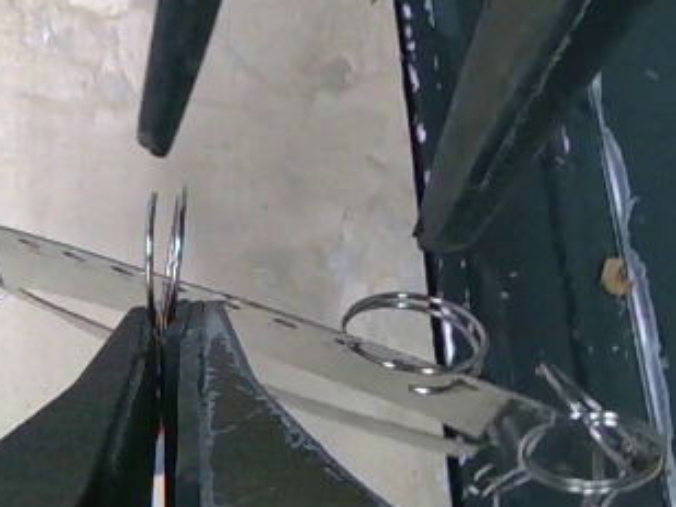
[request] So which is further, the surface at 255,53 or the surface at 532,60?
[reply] the surface at 255,53
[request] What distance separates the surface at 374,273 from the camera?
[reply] 32.1 cm
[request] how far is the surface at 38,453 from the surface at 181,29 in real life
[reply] 5.1 cm
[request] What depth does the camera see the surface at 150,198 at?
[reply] 32.3 cm
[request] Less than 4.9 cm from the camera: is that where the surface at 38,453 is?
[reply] no
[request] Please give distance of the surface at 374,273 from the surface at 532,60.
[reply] 21.1 cm
